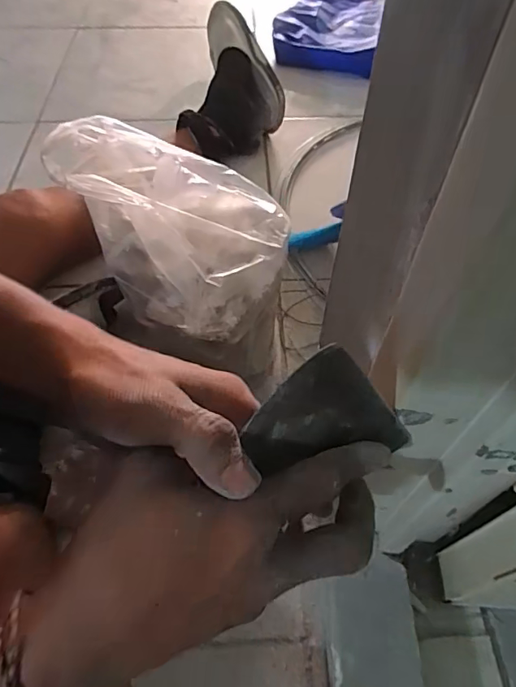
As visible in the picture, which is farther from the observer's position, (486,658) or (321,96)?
(321,96)

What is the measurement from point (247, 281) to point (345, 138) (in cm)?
49.7

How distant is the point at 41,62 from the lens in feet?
3.444

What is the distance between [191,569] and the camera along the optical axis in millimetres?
171

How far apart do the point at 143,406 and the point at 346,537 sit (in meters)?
0.100

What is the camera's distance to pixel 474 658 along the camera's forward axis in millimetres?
404

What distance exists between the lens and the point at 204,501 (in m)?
0.181

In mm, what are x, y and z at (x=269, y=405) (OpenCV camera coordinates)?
(4, 24, 186)

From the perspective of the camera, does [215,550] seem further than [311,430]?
No

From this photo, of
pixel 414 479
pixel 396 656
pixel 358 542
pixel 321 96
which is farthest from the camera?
pixel 321 96

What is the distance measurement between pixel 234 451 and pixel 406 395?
80 mm

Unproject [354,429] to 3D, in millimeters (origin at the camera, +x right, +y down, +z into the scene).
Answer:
(43, 38, 214)

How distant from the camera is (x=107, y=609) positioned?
167 mm

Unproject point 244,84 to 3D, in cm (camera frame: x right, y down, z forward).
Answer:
(-2.1, -42.0, 77.8)

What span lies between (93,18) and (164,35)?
0.584 ft

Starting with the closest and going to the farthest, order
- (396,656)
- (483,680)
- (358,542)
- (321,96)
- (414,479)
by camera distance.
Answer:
(358,542) < (414,479) < (396,656) < (483,680) < (321,96)

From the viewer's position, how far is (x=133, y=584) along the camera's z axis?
16.9cm

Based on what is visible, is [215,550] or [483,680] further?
[483,680]

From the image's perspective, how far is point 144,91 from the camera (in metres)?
0.941

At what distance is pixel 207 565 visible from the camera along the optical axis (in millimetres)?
171

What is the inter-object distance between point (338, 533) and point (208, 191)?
362 millimetres

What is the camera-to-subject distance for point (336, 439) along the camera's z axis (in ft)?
0.700

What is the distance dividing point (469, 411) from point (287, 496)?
0.094 meters
